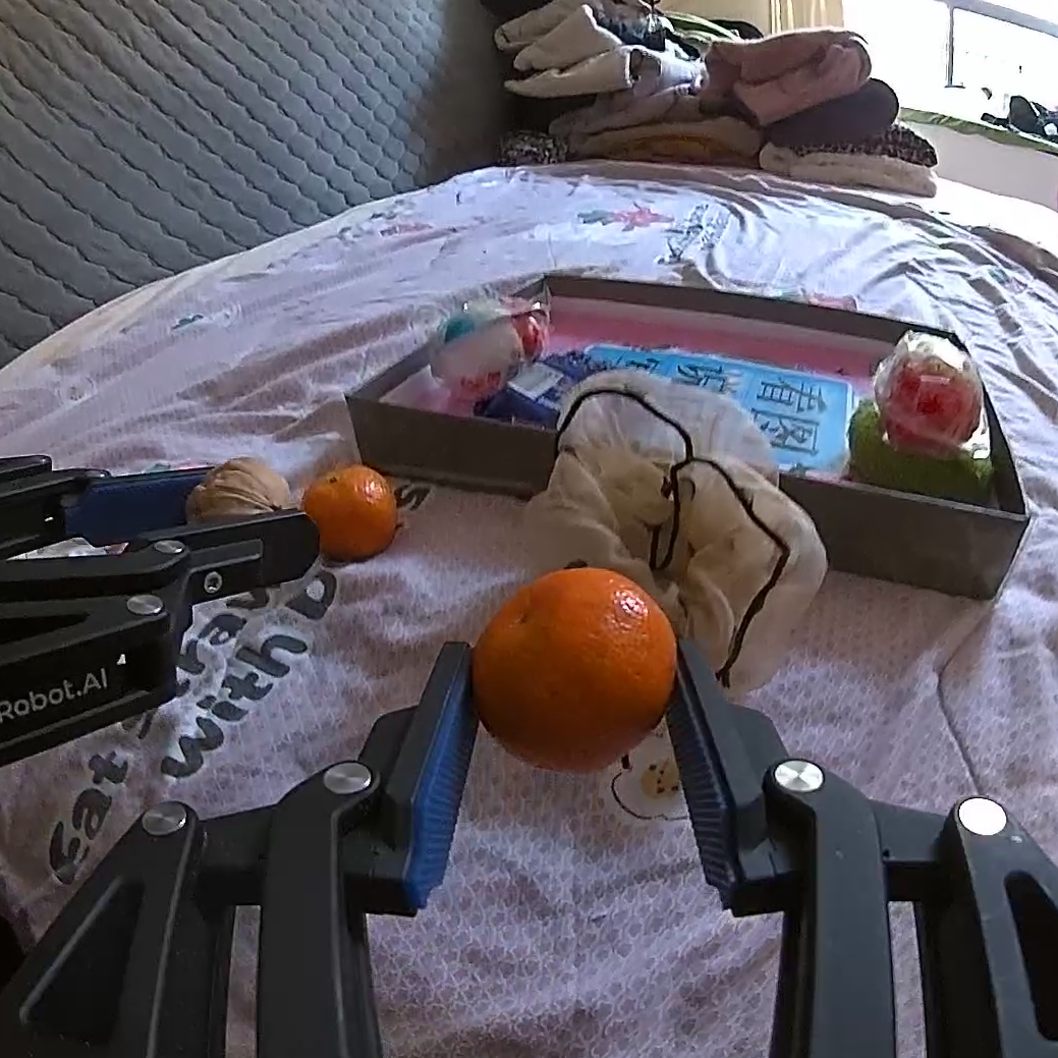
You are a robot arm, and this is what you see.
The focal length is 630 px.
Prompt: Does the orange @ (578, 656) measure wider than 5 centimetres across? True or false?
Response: false

